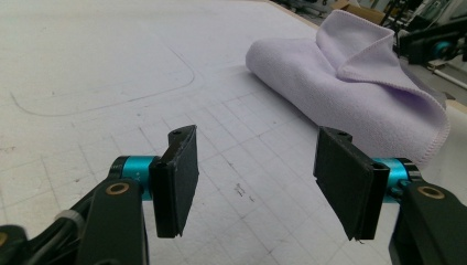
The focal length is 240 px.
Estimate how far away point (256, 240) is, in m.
0.136
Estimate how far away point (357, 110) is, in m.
0.194
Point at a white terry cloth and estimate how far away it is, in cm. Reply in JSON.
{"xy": [337, 74], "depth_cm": 24.1}
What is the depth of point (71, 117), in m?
0.166
